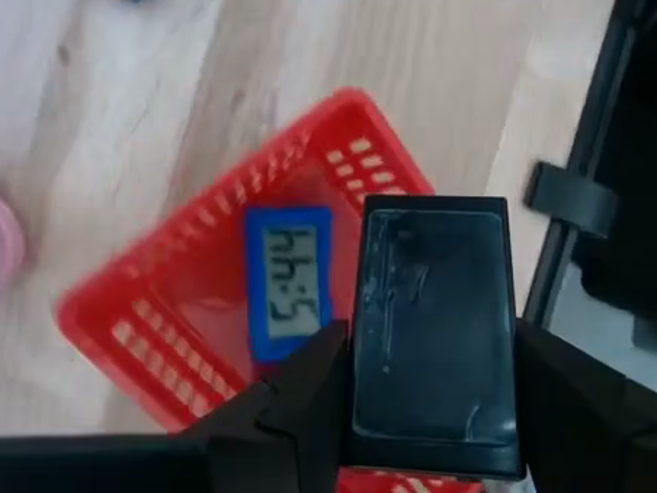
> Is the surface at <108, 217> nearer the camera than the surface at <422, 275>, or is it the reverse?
The surface at <422, 275>.
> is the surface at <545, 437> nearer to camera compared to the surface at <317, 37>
Yes.
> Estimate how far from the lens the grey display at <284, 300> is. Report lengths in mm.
182 millimetres.
